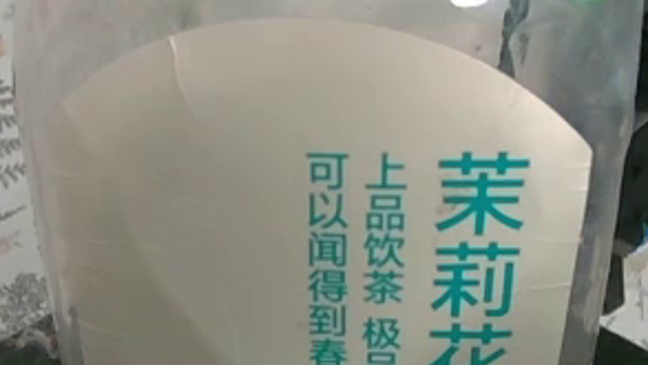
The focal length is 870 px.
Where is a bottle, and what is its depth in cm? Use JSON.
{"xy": [330, 1], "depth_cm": 7.5}
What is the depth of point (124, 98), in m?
0.081
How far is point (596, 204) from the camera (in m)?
0.088
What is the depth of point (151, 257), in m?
0.086
